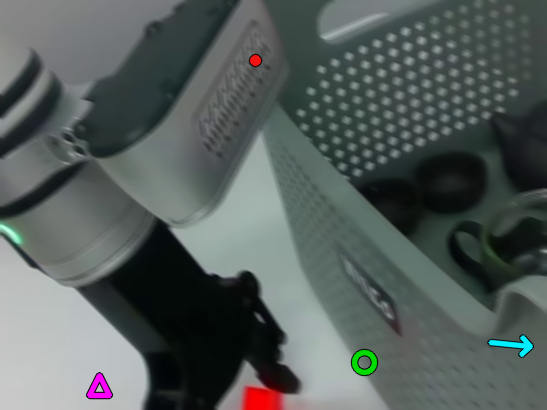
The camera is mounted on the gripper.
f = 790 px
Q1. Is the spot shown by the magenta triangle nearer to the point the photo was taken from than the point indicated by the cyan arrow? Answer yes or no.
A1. no

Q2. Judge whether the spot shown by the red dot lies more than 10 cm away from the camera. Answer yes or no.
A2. yes

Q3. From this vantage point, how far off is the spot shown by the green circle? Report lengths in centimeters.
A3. 41.2

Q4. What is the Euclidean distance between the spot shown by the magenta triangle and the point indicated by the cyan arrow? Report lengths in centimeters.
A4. 31.2

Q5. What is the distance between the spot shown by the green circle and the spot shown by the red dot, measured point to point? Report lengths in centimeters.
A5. 18.7

